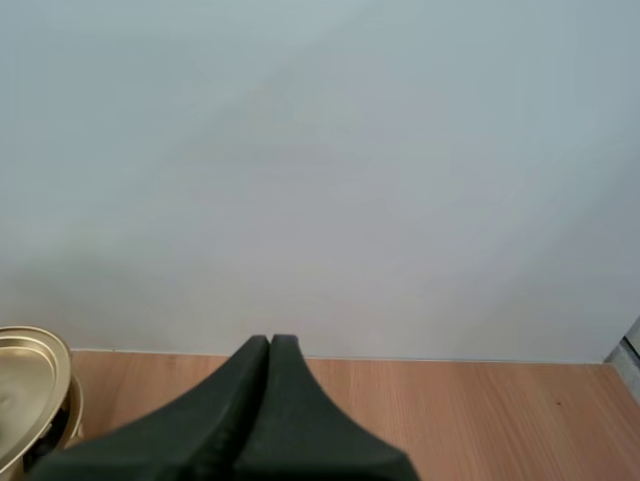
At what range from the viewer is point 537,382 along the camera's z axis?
1.566 ft

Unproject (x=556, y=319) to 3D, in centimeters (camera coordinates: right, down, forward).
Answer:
(26.2, 8.7, 44.4)

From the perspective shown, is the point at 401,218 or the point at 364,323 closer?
the point at 401,218

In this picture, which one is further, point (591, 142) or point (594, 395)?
point (594, 395)

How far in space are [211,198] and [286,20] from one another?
153mm

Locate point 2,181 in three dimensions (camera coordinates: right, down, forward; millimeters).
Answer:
(-266, -49, 335)

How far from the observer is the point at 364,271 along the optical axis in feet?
1.305

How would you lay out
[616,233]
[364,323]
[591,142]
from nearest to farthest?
[591,142] < [616,233] < [364,323]

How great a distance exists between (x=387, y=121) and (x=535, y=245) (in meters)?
0.192

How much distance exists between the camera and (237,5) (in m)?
0.250

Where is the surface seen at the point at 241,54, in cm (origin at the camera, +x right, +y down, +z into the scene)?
(-5.2, -12.4, 26.8)

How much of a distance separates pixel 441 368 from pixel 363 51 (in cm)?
37.5

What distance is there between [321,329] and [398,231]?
15.9 centimetres

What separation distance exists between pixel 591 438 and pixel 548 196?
281 millimetres

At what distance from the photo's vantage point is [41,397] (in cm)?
36.0

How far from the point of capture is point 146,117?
0.975ft

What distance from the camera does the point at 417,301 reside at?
42.6 centimetres

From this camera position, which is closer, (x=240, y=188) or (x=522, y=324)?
(x=240, y=188)

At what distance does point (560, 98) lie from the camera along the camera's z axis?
0.286 metres

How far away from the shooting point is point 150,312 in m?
0.442

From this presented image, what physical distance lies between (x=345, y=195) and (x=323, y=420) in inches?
11.03

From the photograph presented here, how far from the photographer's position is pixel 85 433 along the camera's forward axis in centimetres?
41.0

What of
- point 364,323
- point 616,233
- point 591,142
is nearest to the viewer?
point 591,142
